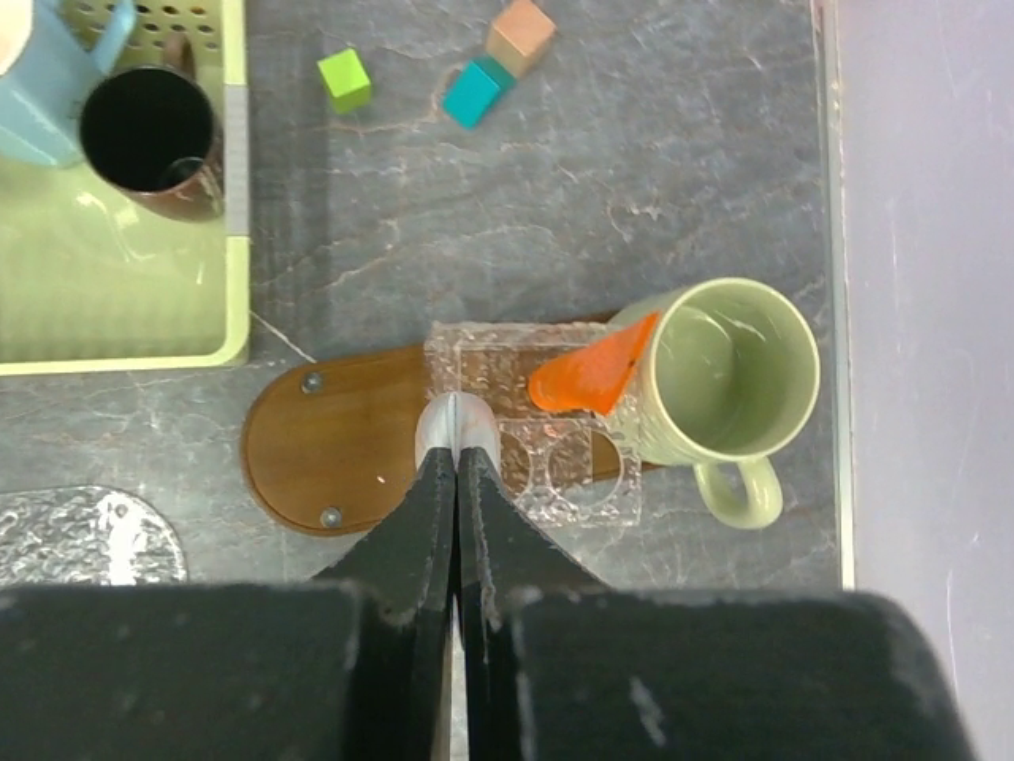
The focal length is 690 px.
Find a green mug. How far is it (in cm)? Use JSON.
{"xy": [723, 389], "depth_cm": 42.0}
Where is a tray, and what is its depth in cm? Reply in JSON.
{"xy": [80, 286], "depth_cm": 40.7}
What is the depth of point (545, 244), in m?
0.449
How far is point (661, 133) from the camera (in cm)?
46.6
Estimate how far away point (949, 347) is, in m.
0.430
